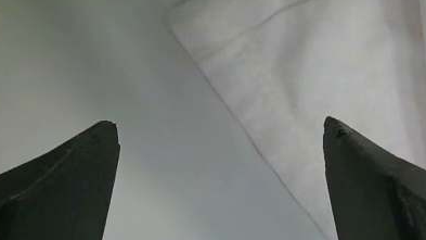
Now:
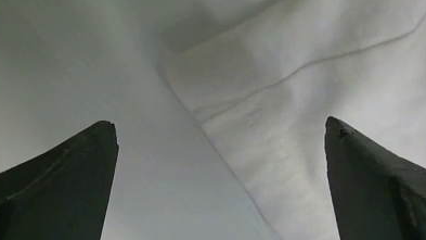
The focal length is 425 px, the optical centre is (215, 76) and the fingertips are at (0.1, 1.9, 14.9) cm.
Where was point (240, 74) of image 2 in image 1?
[227, 20]
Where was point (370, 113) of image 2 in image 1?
[336, 50]
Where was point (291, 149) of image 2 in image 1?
[275, 84]
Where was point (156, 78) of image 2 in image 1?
[161, 27]
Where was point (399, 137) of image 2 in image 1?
[366, 73]
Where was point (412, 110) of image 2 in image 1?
[373, 48]
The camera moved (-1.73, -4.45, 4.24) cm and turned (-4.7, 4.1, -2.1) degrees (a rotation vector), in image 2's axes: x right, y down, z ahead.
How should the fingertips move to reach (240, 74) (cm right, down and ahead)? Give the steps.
In image 1: (227, 20)
Lens distortion: small
With the camera's turn undone = (227, 20) rotated by (4.7, -4.1, 2.1) degrees = (199, -16)
Shift in y = -16 - 74 = -90 px
Pixels from centre = -16 - 76 = -92 px
Depth = (focal length · move down - pixels from centre · move ahead) / shift = (425 · (-4.45) - (-92) · 4.24) / (-90) = (-1891.25 - (-390.08)) / (-90) = -1501.17 / (-90) = 16.7 cm
Right of the camera = (x - centre x) · depth / focal length = (240 - 215) · 16.7 / 425 = 1.0 cm
Down from the camera = (y - centre y) · depth / focal length = (74 - 76) · 16.7 / 425 = -0.1 cm
Offset = (right, down, depth) - fingertips = (1.0, -0.1, 16.7) - (0.1, 1.9, 14.9) = (0.9, -2.0, 1.8) cm
If I closed now, would that point be between the fingertips? no
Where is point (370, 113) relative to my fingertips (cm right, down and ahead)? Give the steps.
In image 1: (336, 50)
Lens distortion: small
With the camera's turn undone = (336, 50) rotated by (4.7, -4.1, 2.1) degrees = (306, 19)
Shift in y = 19 - 113 = -94 px
Pixels from centre = 19 - 76 = -57 px
Depth = (focal length · move down - pixels from centre · move ahead) / shift = (425 · (-4.45) - (-57) · 4.24) / (-94) = (-1891.25 - (-241.68)) / (-94) = -1649.57 / (-94) = 17.5 cm
Right of the camera = (x - centre x) · depth / focal length = (370 - 215) · 17.5 / 425 = 6.4 cm
Down from the camera = (y - centre y) · depth / focal length = (113 - 76) · 17.5 / 425 = 1.5 cm
Offset = (right, down, depth) - fingertips = (6.4, 1.5, 17.5) - (0.1, 1.9, 14.9) = (6.3, -0.4, 2.6) cm
If I closed now, would that point be between the fingertips? no
